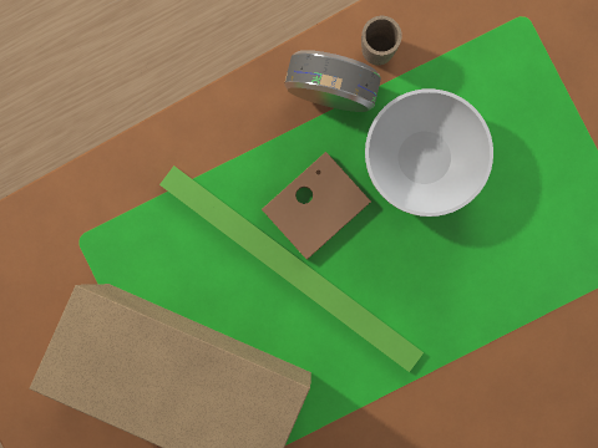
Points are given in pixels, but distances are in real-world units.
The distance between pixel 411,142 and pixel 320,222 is 116 mm.
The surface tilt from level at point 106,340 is 0 degrees.
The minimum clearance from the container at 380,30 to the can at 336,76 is 13 mm.
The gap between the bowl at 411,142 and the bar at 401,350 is 96 mm.
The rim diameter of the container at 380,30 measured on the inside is 30 mm.
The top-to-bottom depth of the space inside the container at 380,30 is 57 mm.
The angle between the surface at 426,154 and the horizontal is 0 degrees.
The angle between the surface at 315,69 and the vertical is 68 degrees.
